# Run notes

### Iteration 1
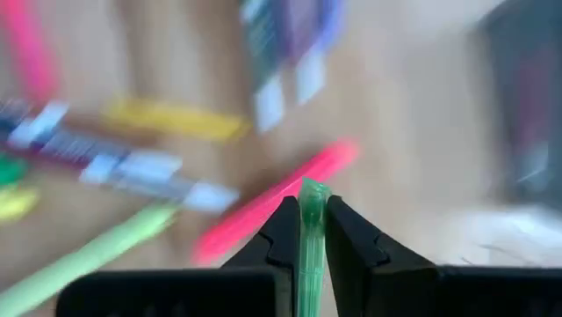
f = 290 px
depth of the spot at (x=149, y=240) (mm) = 187
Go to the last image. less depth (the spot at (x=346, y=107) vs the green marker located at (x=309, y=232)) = green marker located at (x=309, y=232)
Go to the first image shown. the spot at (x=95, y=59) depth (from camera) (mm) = 182

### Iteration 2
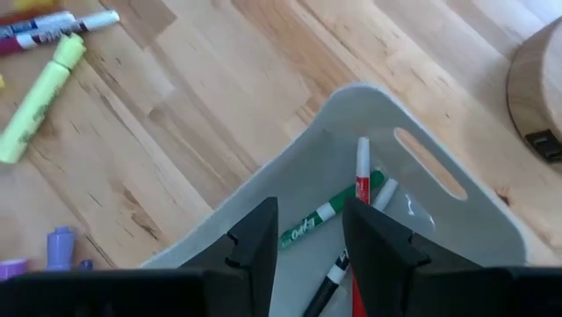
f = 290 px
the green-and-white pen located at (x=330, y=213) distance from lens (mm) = 223
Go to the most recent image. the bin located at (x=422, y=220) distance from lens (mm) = 220
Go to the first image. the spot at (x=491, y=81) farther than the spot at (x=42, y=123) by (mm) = 81
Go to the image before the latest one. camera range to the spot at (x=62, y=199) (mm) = 176
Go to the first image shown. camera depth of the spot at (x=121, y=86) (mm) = 185
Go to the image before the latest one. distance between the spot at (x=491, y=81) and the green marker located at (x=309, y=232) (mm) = 251
